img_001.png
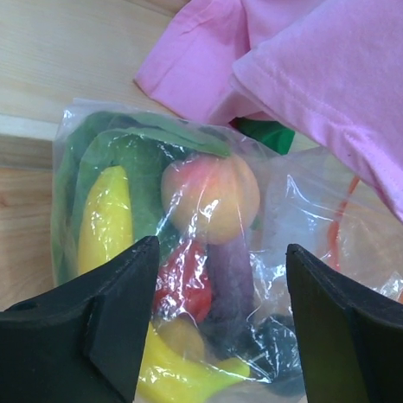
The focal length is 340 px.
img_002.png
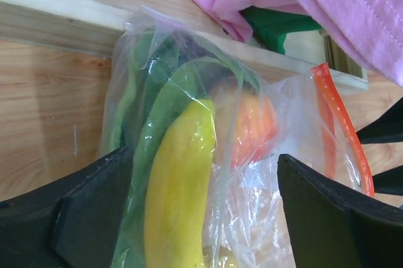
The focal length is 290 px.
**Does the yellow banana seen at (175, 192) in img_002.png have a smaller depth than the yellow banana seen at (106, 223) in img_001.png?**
yes

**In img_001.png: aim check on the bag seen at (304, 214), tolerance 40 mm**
no

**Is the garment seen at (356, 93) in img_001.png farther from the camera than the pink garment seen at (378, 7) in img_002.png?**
yes

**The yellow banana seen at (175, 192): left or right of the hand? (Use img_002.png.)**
left

